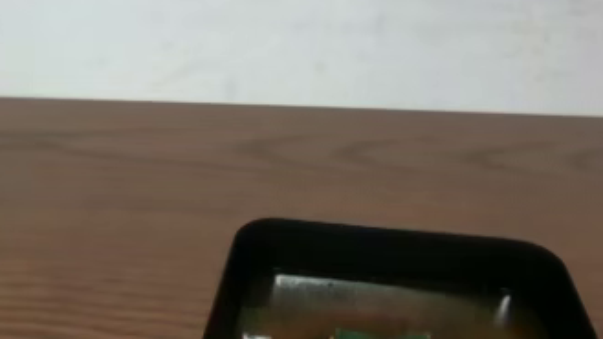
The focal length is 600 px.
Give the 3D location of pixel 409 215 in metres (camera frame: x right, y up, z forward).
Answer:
(0.079, -0.034, 0.445)

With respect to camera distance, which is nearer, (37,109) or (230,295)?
(230,295)

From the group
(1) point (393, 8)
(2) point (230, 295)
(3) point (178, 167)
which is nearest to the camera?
(2) point (230, 295)

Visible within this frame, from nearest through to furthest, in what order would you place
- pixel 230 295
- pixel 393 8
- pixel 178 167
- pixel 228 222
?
pixel 230 295
pixel 228 222
pixel 178 167
pixel 393 8

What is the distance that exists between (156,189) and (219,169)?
0.057 metres

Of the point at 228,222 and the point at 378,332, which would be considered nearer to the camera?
the point at 378,332

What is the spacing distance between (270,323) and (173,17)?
345 millimetres

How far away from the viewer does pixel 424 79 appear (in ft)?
1.964

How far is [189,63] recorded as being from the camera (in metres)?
0.590

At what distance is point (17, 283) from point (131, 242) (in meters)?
0.076

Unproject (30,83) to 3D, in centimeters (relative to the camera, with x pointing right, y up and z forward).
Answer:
(-27.8, 8.8, 59.9)

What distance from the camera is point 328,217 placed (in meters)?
0.437

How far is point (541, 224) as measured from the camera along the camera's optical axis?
0.443m

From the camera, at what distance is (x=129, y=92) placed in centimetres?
60.4

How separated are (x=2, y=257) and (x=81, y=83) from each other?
0.267m

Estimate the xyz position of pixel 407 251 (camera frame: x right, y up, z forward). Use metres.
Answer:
(0.062, -0.049, 0.353)

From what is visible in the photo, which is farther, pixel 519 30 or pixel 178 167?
pixel 519 30

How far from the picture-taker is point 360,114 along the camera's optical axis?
60.2 cm

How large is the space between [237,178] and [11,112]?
10.16 inches

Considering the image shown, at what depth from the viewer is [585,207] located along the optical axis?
46.5cm

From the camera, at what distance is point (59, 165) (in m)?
0.485

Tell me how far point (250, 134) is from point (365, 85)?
0.132 meters

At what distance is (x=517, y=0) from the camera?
0.561m
